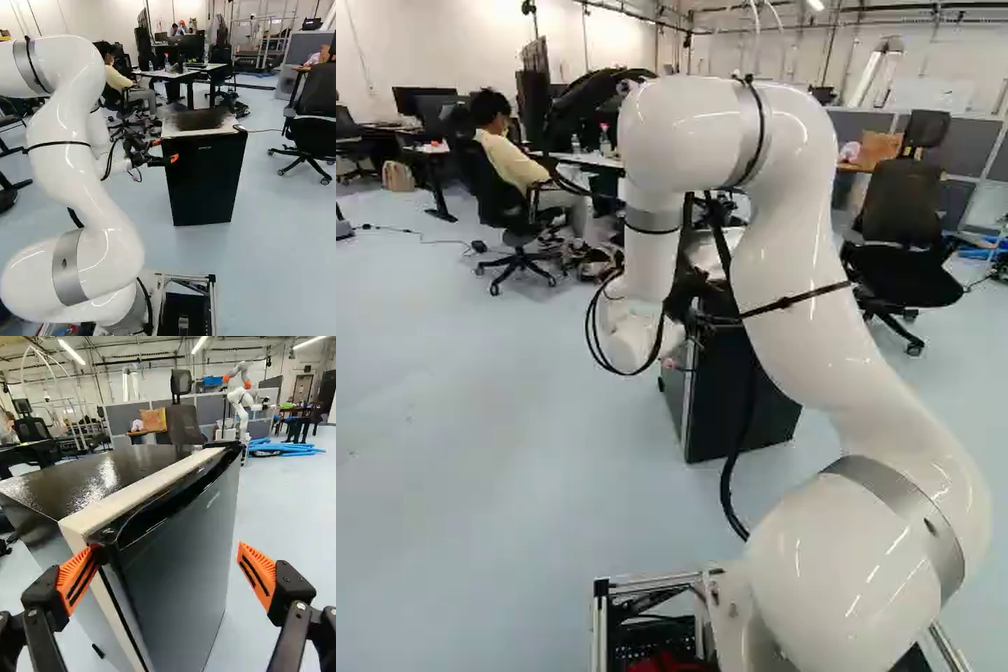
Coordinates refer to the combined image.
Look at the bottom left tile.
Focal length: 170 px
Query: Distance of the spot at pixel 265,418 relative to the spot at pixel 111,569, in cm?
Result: 433.4 cm
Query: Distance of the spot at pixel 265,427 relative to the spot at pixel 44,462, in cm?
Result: 405.6 cm
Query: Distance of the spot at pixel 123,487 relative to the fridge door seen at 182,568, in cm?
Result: 16.8 cm
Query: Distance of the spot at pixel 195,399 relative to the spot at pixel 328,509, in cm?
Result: 291.1 cm
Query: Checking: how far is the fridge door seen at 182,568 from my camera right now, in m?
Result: 0.286 m
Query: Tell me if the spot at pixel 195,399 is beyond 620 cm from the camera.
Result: no
